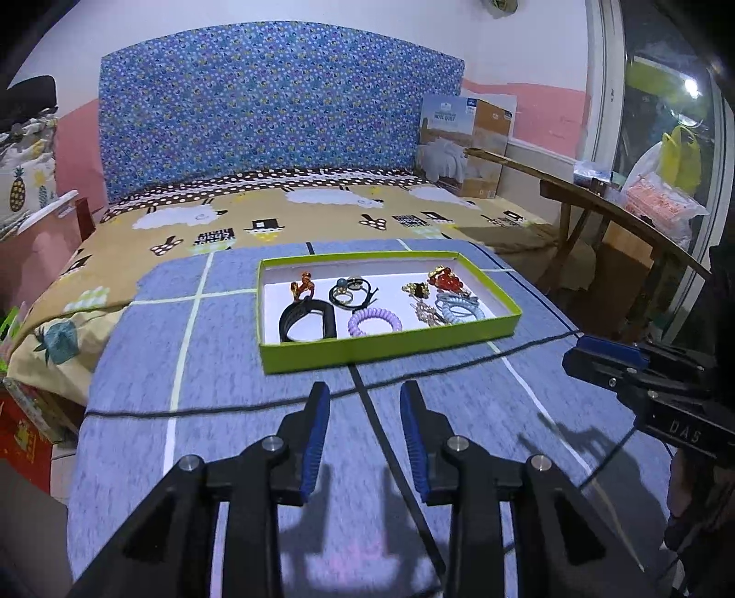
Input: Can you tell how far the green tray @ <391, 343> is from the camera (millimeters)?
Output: Around 245 millimeters.
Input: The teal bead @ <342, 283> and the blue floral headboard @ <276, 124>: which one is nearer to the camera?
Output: The teal bead.
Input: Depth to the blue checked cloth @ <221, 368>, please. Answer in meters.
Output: Around 0.22 meters.
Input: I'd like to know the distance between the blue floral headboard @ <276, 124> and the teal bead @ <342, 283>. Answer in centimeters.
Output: Around 119 centimeters.
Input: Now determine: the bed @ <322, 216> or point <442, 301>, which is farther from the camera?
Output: The bed @ <322, 216>.
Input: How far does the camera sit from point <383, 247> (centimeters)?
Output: Around 45 centimeters.
